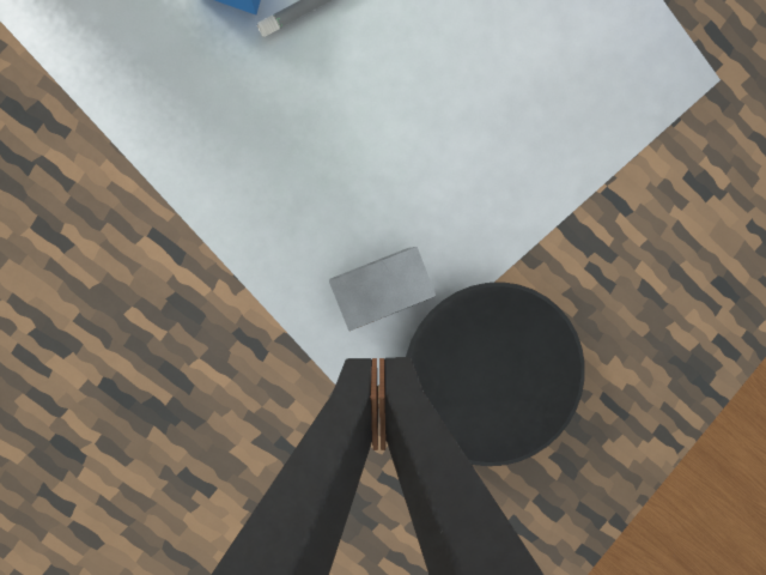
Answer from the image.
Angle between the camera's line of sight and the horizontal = 83 degrees
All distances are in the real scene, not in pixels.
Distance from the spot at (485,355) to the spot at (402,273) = 4 inches
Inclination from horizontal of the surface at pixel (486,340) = 0 degrees
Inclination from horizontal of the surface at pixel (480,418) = 32 degrees
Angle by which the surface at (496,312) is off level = 35 degrees
